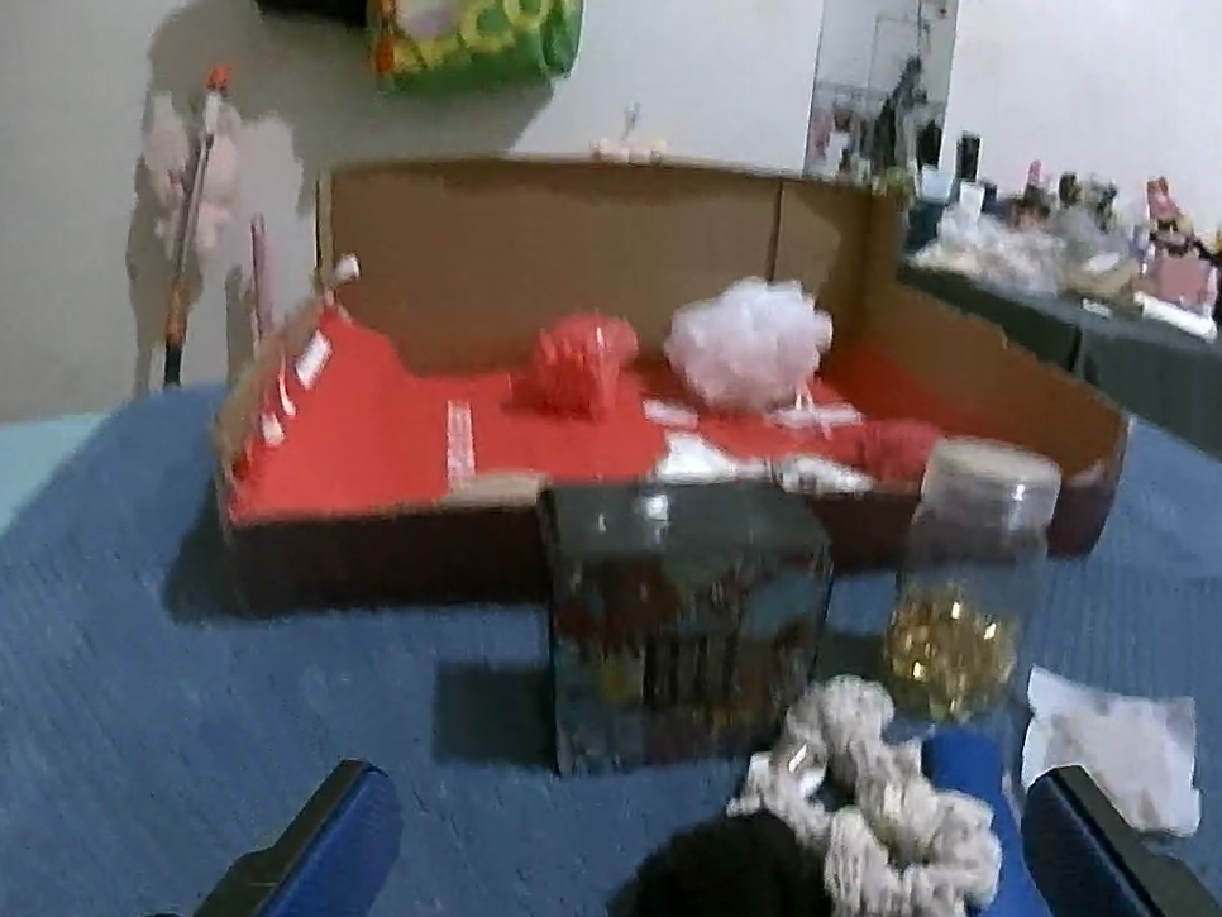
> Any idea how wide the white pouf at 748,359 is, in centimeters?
9.3 centimeters
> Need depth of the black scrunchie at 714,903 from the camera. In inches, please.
5.5 inches
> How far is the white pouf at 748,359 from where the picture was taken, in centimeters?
42.1 centimeters
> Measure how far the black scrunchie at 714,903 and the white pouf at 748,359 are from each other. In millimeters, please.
332 millimeters
